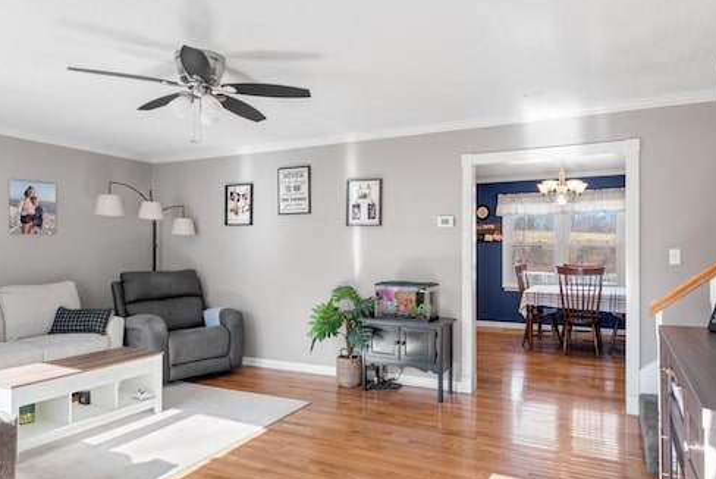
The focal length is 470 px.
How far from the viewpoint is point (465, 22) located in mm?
2380

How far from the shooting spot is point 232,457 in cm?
288

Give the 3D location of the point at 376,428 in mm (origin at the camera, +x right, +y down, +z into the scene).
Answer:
(137, 1339, 3281)

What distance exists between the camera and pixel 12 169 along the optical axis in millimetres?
4807

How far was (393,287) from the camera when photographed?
4.15 meters

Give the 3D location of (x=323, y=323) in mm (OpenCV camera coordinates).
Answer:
(-303, 776, 4312)

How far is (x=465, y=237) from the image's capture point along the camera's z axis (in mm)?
4119

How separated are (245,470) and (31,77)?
292 centimetres

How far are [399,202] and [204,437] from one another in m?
2.55

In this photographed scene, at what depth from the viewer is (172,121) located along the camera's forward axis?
438cm

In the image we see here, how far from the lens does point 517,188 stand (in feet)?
24.2

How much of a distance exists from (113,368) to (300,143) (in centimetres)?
272

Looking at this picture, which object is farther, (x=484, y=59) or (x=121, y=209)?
(x=121, y=209)

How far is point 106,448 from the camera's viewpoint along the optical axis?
10.0ft

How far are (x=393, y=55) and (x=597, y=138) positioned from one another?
192 cm

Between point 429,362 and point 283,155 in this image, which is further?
point 283,155

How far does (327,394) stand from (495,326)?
4144 mm

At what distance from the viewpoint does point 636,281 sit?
11.3ft

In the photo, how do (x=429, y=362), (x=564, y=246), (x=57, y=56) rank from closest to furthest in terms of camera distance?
(x=57, y=56), (x=429, y=362), (x=564, y=246)

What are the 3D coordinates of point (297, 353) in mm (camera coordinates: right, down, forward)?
(-628, 1206, 4984)

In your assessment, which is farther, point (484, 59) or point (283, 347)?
point (283, 347)

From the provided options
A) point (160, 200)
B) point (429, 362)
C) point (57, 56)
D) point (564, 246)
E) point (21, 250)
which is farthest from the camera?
point (564, 246)

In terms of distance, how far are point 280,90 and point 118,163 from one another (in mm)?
3815
